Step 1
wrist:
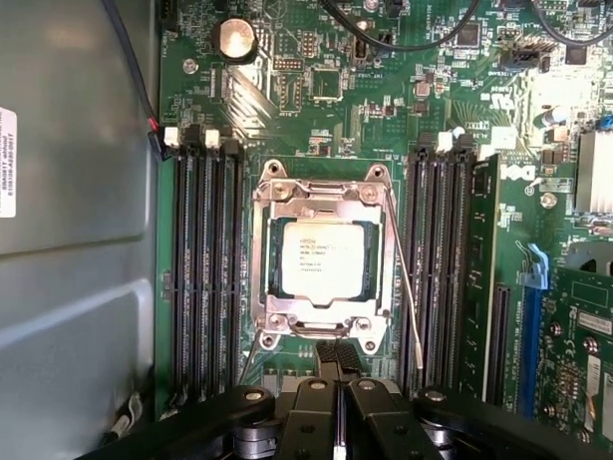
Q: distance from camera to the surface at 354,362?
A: 13.5 cm
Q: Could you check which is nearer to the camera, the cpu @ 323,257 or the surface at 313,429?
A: the surface at 313,429
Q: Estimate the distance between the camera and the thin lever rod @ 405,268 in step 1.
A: 21.2 cm
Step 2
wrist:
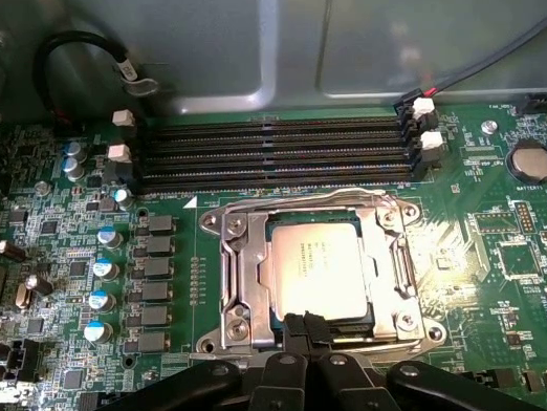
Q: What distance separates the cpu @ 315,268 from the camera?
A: 17.8 cm
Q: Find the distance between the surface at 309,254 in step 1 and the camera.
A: 20.8 cm
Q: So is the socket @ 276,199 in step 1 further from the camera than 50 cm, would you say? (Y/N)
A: N
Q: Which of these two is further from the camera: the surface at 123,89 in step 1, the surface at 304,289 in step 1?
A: the surface at 304,289 in step 1
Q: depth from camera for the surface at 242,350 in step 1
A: 21.8 cm
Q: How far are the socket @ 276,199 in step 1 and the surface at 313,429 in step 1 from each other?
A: 14.0 cm
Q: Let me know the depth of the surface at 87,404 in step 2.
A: 14.5 cm
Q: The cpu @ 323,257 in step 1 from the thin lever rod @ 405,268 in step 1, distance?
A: 4.5 cm
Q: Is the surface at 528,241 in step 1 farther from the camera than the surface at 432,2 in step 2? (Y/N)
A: Y
